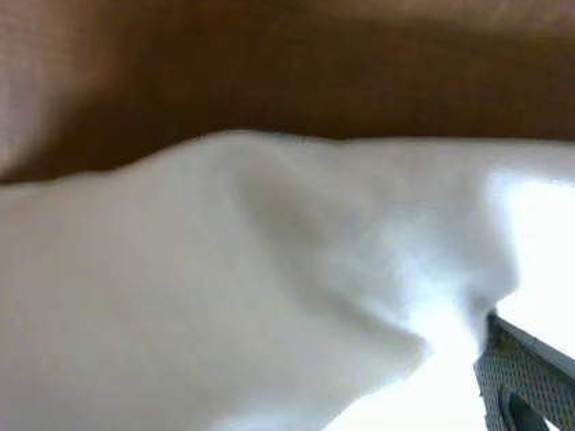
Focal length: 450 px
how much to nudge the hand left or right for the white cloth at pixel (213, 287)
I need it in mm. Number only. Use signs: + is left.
11
